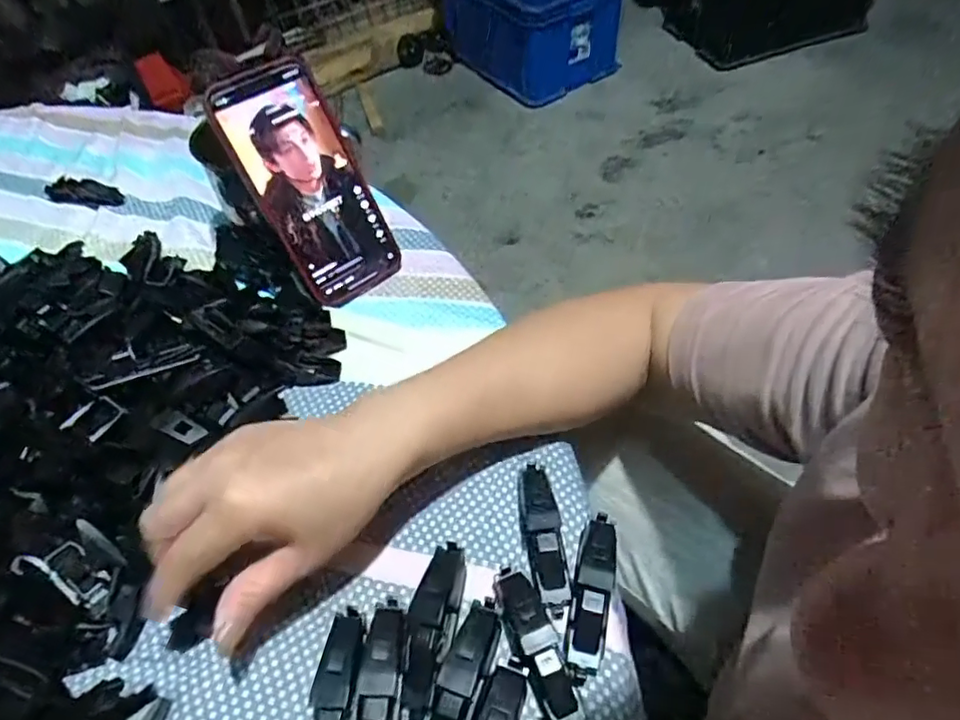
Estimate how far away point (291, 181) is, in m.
0.413
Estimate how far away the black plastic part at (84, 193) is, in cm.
53.6
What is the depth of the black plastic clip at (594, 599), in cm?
29.8
